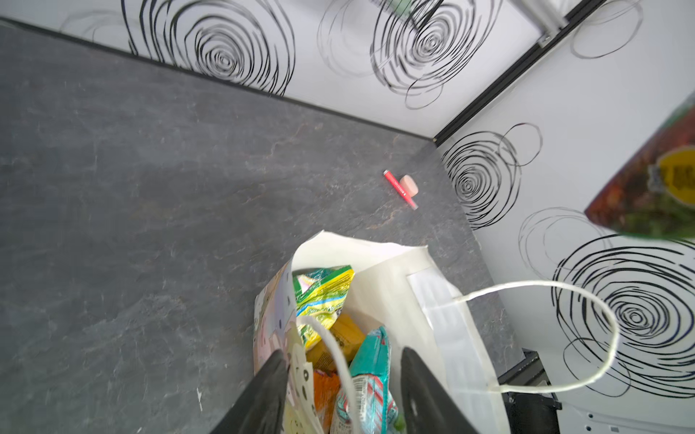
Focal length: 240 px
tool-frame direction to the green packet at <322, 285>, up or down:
down
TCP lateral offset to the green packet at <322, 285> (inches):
left by 1.1
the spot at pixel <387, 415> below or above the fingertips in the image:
below
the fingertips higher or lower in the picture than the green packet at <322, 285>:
lower
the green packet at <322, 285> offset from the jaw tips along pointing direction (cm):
16.8
